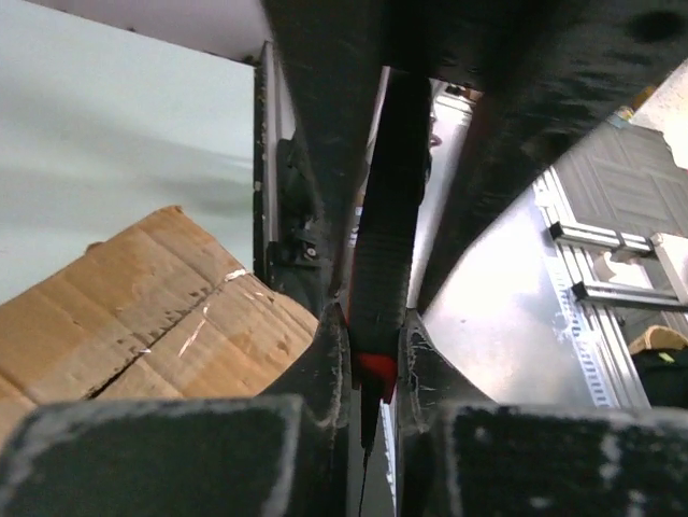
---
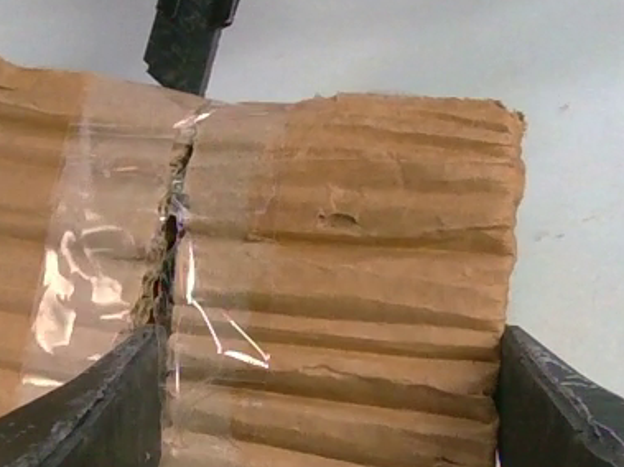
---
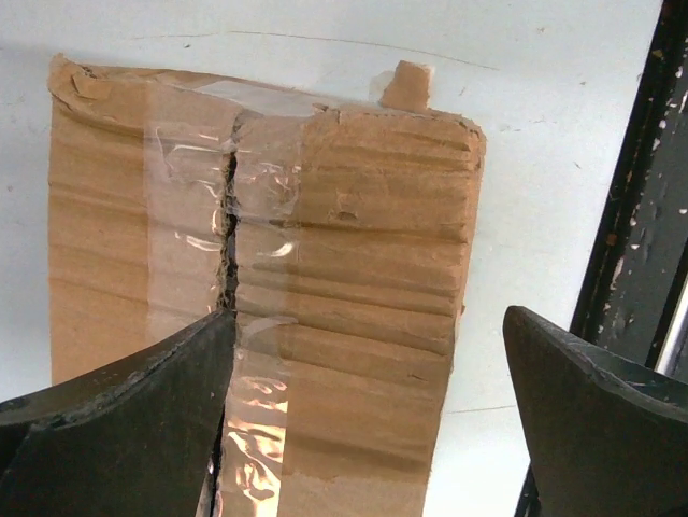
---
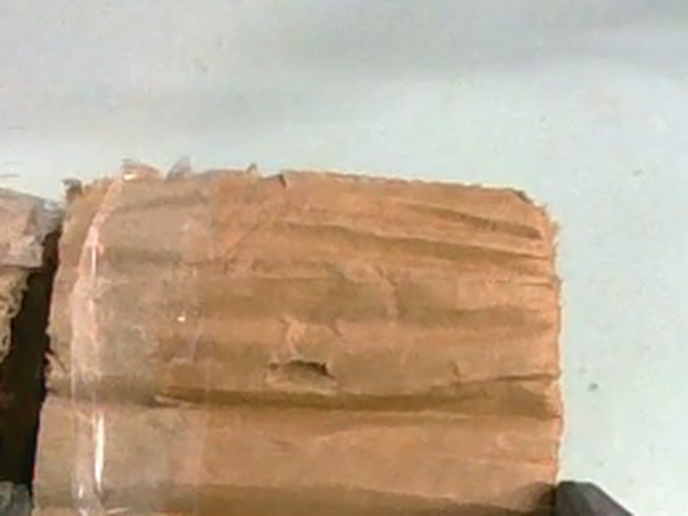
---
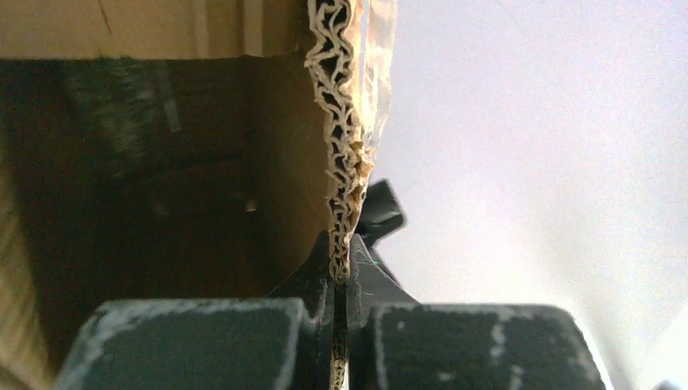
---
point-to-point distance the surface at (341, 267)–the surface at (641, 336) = 0.965 m
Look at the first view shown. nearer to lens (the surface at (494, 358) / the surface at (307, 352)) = the surface at (307, 352)
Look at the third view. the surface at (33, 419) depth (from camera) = 0.065 m
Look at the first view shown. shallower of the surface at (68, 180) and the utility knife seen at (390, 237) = the utility knife seen at (390, 237)
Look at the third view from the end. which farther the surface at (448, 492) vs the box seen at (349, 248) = the surface at (448, 492)
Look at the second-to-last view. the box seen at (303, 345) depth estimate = 0.143 m
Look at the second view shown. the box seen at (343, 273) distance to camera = 0.140 m
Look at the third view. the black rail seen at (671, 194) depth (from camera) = 0.300 m
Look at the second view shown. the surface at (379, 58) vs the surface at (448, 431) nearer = the surface at (448, 431)
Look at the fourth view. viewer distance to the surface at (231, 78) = 0.396 m
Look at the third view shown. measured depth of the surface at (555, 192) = 0.317 m
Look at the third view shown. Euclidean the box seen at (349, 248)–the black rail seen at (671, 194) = 0.270 m
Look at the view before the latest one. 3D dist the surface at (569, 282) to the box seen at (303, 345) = 0.234 m
